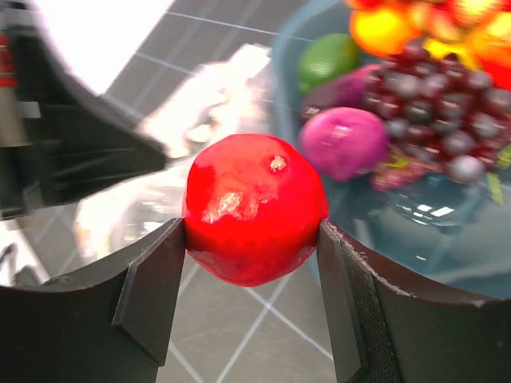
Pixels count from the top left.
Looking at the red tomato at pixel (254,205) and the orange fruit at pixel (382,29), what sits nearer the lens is the red tomato.
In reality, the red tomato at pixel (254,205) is 6 centimeters wide.
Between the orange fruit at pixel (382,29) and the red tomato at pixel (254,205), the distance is 28 centimeters.
